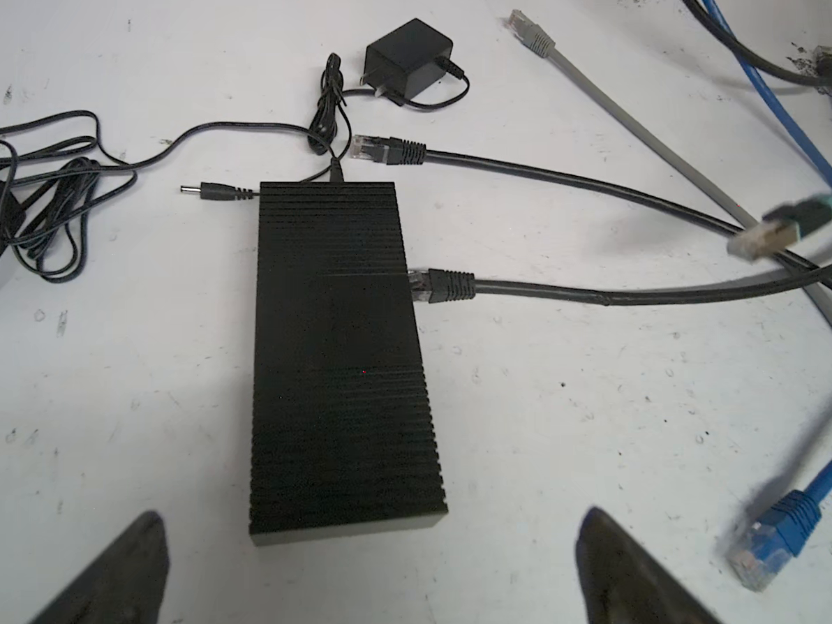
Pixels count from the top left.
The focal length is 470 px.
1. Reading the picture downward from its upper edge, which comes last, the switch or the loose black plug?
The switch
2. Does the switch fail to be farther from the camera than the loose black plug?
Yes
